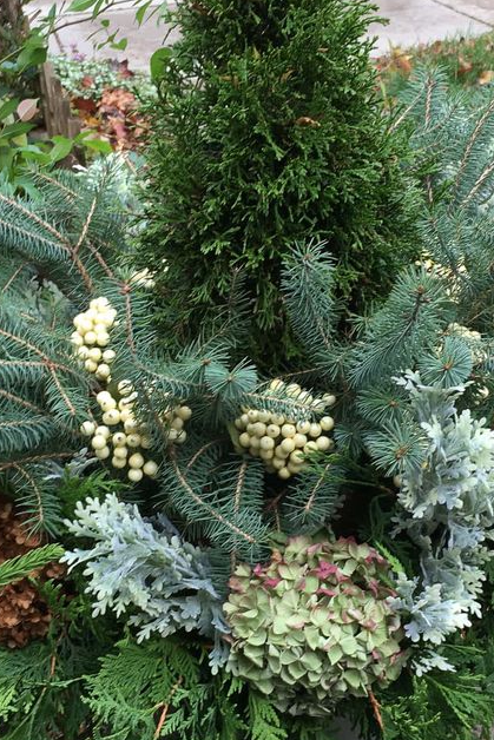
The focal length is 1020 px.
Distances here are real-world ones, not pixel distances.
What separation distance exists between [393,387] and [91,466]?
51 cm

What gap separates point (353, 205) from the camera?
4.98ft

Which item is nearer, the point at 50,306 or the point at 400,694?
the point at 400,694

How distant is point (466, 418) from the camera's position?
4.59 ft

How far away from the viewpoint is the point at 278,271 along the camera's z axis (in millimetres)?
1546

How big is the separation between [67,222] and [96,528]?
65 centimetres

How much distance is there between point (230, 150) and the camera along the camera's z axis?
1451mm

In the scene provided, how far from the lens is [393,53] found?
5364mm

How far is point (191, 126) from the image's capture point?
1.51 metres

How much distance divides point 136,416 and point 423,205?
1.97 ft

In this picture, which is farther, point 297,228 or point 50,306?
point 50,306

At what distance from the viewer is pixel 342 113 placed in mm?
1507

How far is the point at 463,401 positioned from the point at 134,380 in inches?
21.0

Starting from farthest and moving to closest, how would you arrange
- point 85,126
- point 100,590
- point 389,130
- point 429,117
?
point 85,126
point 429,117
point 389,130
point 100,590

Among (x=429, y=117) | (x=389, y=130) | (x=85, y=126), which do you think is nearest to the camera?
(x=389, y=130)

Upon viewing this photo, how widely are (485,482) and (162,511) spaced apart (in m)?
0.52

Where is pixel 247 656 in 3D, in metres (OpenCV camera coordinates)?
(0.00, 0.40, 1.41)

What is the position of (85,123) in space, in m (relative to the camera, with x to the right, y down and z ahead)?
(-0.64, -0.97, 4.07)

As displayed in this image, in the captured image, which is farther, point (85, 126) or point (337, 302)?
point (85, 126)

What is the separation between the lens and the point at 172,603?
1442 mm

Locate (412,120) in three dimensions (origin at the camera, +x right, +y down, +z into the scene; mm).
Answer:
(302, -455, 1878)

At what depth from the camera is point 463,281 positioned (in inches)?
67.4

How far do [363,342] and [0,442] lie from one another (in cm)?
56
